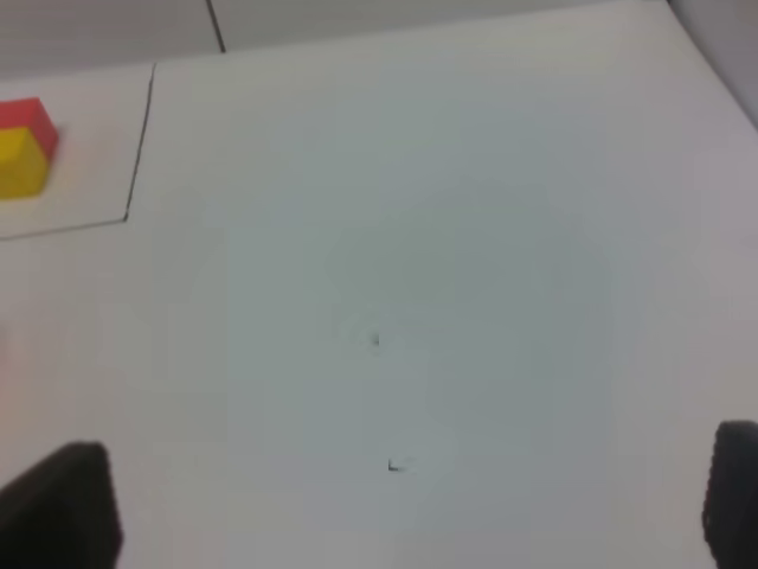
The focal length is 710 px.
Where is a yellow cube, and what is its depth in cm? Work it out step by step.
Location: (21, 159)
Edges: (24, 127), (24, 196)
Span in the image = 196 - 127 = 69 px
True span ~ 5.3 cm
Distance from the camera = focal length * true span / span in the image = 710 * 5.3 / 69 = 54.5 cm
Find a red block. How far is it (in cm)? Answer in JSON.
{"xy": [19, 113], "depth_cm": 57.6}
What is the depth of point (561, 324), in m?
0.435
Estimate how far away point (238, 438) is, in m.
0.409
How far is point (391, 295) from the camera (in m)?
0.468
